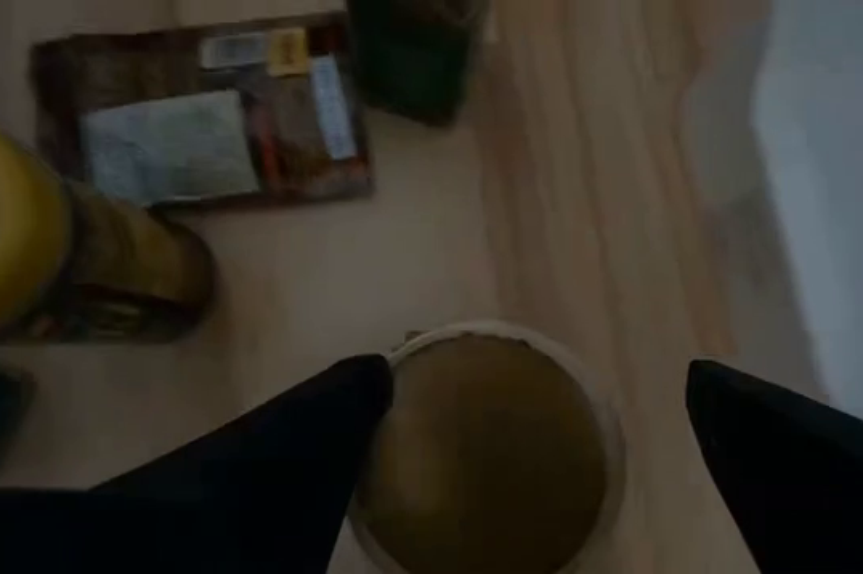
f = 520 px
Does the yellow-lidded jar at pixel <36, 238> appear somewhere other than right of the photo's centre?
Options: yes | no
yes
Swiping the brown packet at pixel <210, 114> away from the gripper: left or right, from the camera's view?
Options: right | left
left
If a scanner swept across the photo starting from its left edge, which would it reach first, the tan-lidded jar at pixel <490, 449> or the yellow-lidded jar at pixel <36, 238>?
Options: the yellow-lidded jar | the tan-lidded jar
the yellow-lidded jar
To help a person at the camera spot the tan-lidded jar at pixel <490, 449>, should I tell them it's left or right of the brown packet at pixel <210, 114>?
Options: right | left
right
